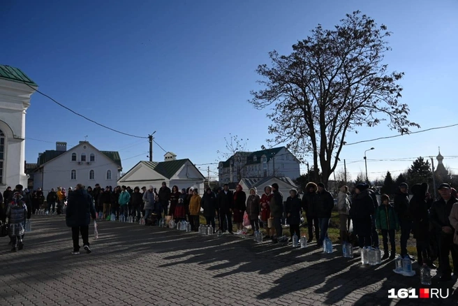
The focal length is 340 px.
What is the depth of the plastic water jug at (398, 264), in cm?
725.4
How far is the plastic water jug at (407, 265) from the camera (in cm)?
700.0
